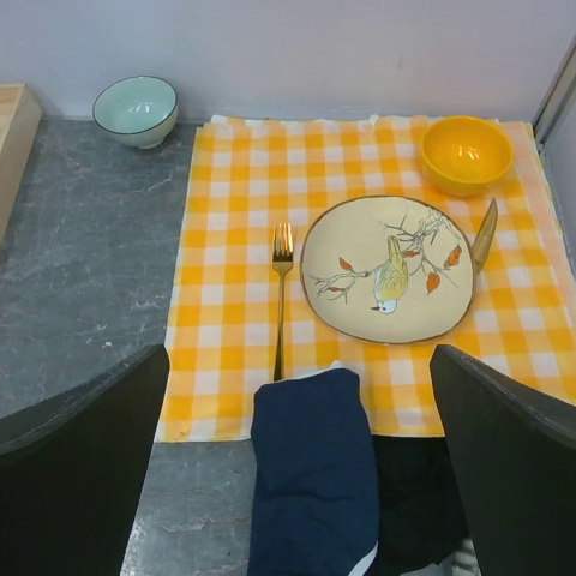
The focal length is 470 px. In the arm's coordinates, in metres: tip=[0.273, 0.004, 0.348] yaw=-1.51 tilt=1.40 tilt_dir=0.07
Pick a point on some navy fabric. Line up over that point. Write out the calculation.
Navy fabric: pixel (316, 498)
Spot straight below the gripper: (316, 490)
Gap right in the image ≈ 0.001 m
Gap up in the image ≈ -0.007 m
Image right, in the arm's axes = (cos(yaw), sin(yaw)) = (cos(-1.51), sin(-1.51)) = (0.061, -0.998)
Image up, in the arm's axes = (-sin(yaw), cos(yaw)) = (0.998, 0.061)
Move = gap right · image right + gap up · image up = 0.001 · (0.061, -0.998) + (-0.007) · (0.998, 0.061) = (-0.007, -0.001) m
Goal = tip + move = (0.273, 0.004) + (-0.007, -0.001) = (0.266, 0.003) m
Distance to move = √((-0.007)² + (-0.001)²) = 0.007 m
Lined up before the move (within 0.02 m)? 0.007 < 0.02, so yes
